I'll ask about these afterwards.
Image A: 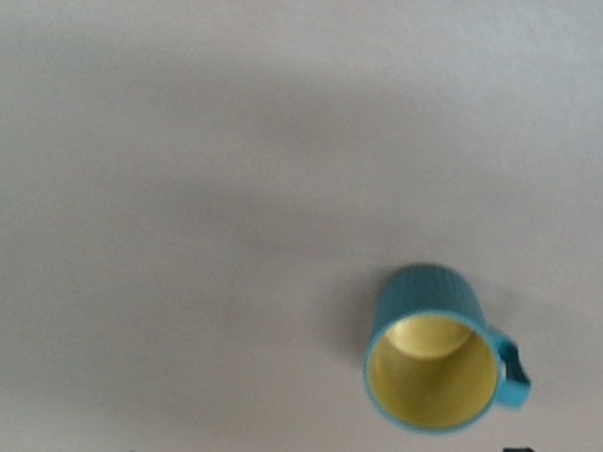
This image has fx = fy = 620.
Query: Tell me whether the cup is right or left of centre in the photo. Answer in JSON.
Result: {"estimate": "right"}
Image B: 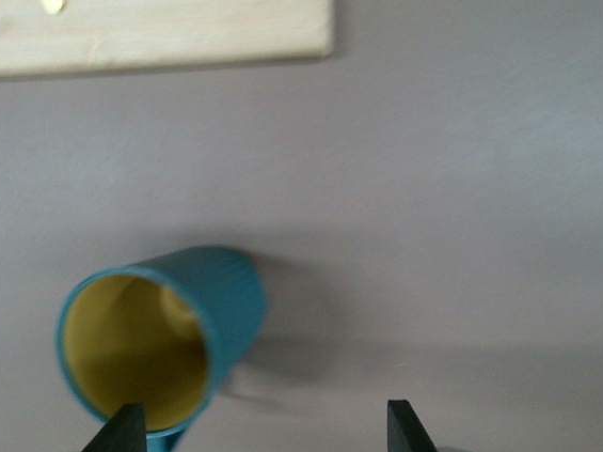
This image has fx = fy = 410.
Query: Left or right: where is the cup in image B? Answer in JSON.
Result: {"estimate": "left"}
